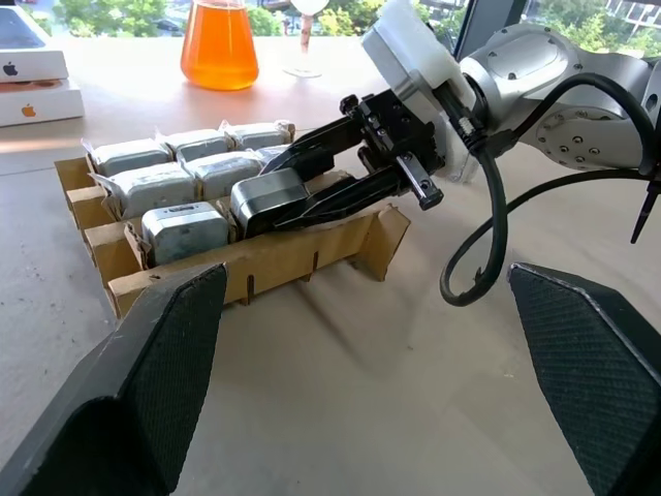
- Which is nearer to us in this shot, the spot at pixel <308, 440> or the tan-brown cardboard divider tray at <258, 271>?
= spot at pixel <308, 440>
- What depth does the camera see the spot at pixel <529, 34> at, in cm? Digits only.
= 24
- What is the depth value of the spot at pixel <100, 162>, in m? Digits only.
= 0.23
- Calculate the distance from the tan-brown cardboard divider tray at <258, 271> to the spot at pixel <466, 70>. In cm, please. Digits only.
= 17
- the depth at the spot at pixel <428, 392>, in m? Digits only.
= 0.20
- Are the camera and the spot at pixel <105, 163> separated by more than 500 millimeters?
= no
